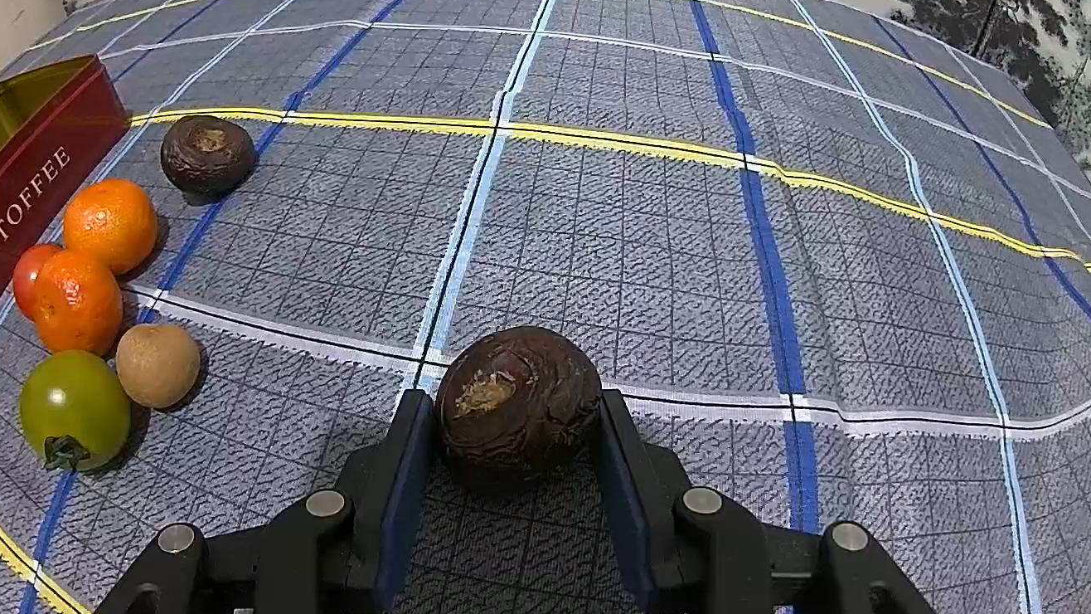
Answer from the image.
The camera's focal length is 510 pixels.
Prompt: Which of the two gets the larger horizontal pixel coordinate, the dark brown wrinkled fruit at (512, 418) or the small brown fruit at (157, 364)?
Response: The dark brown wrinkled fruit.

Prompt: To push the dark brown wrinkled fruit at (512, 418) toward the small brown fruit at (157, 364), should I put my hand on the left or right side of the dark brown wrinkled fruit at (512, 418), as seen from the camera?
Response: Right.

